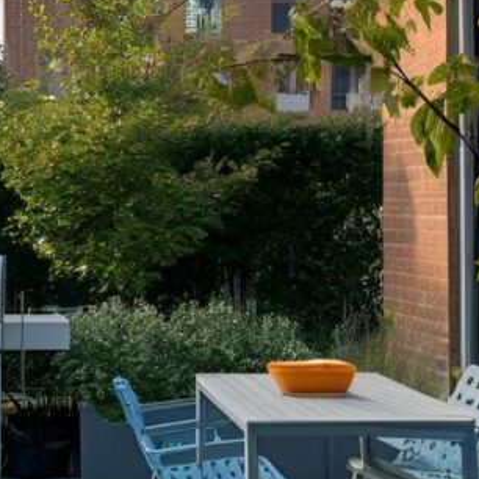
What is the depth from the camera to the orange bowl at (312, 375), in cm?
615.6
